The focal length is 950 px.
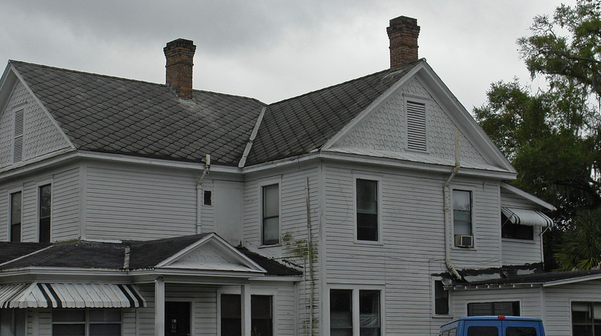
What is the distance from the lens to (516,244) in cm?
2809

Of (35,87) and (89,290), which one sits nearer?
(89,290)

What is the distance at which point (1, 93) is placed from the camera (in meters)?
26.8

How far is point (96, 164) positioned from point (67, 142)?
38.3 inches

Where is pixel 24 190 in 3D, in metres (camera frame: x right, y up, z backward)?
(-7.57, -0.63, -25.72)

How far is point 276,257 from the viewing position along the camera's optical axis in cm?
2431

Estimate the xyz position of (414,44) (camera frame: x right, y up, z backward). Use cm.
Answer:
(330, 360, -2785)

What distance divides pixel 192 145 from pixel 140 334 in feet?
19.7

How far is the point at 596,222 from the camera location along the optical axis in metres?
32.7

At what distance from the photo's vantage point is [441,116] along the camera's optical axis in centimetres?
2635

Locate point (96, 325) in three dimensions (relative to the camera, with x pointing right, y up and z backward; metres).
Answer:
(-4.54, -3.51, -20.79)

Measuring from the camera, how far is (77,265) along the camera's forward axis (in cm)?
2013

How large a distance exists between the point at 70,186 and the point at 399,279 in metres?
8.70

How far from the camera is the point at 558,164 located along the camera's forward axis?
4270 cm

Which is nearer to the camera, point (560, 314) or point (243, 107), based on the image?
point (560, 314)

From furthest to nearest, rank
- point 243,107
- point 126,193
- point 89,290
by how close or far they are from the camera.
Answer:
point 243,107, point 126,193, point 89,290

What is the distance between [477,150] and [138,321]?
1115cm

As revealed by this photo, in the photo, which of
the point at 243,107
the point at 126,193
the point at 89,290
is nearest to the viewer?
the point at 89,290

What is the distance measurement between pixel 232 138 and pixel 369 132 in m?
4.31

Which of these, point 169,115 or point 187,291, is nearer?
point 187,291

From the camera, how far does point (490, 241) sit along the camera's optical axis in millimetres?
26701

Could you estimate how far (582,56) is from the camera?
44707 millimetres

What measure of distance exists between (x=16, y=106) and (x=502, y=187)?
46.5 feet
